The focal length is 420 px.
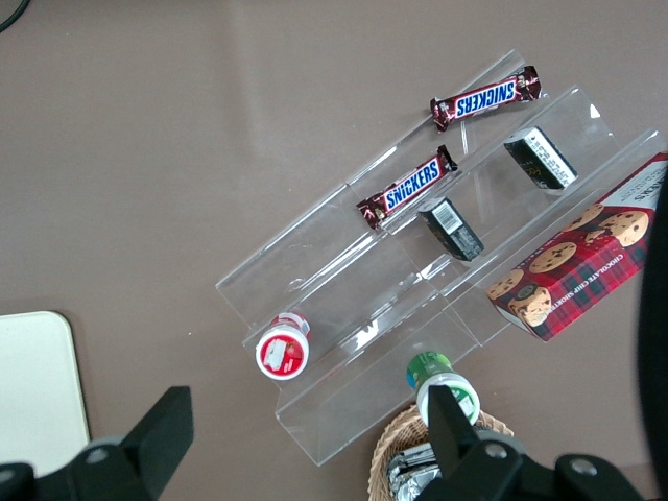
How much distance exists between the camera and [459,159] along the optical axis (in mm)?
574

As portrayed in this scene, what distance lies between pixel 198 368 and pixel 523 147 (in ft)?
1.67

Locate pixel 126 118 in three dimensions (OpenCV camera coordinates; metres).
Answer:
(-0.290, -0.175, 0.565)

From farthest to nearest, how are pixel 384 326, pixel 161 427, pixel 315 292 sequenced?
pixel 315 292 → pixel 384 326 → pixel 161 427

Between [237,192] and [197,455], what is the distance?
1.287 feet

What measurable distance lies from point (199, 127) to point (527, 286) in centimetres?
45.6

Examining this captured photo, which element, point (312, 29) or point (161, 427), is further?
point (312, 29)

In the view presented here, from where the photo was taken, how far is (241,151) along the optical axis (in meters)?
0.57

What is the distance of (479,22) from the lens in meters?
0.56

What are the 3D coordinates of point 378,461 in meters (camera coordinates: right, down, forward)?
(0.051, 0.291, 0.563)

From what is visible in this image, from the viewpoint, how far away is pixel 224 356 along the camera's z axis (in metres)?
0.59

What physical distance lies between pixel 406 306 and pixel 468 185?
191mm

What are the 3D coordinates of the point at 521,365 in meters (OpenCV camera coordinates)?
(0.261, 0.171, 0.601)

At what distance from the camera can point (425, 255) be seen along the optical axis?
1.948 feet

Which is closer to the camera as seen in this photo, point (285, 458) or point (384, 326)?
point (384, 326)

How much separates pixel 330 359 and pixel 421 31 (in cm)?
46.7

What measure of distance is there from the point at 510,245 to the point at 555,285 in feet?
0.51

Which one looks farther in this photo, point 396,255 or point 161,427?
point 396,255

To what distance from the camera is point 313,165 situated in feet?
1.89

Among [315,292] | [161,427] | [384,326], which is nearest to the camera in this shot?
[161,427]

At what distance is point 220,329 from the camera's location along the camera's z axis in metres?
0.59

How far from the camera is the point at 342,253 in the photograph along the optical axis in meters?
0.58

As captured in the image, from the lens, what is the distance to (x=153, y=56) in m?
0.56
